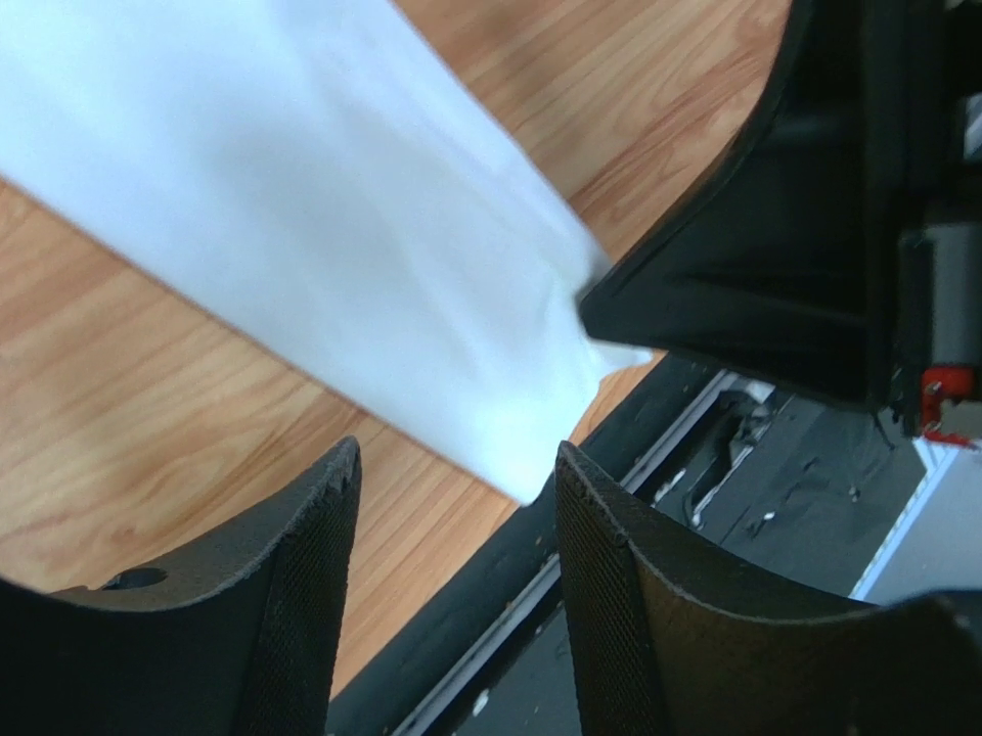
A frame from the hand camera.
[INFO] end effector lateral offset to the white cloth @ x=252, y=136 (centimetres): left by 5.2
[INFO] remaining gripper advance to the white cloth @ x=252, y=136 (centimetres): 7.2
